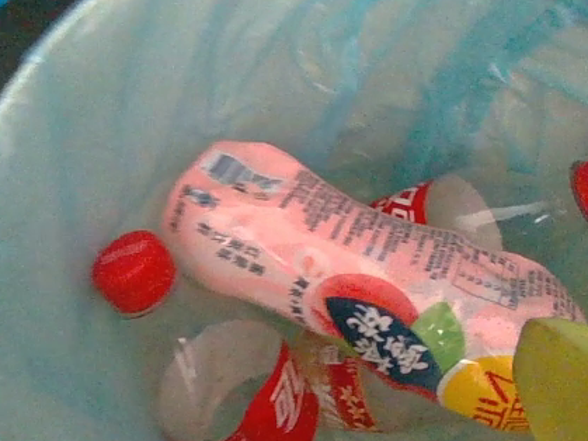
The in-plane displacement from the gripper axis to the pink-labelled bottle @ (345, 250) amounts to 42 mm to the right and 61 mm down.
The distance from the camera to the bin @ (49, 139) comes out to 169 mm.
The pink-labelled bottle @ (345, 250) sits 216 mm from the camera.
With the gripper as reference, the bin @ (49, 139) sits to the left.
